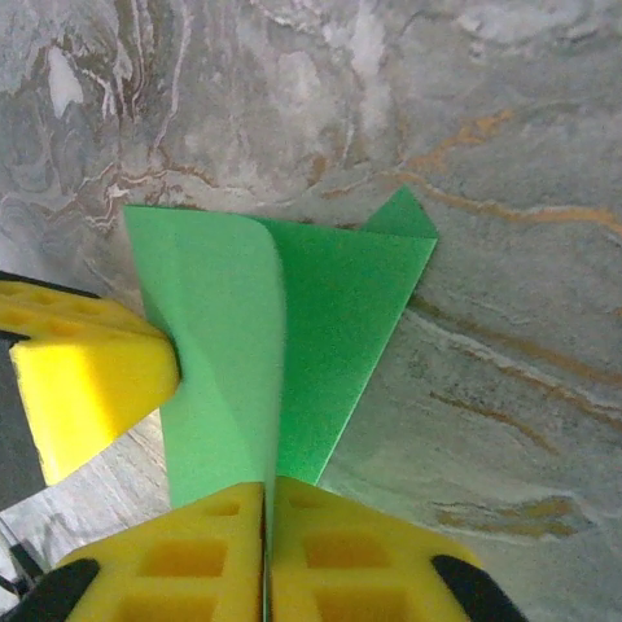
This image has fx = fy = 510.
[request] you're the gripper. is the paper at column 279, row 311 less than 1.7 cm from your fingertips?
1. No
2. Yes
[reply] 1. No
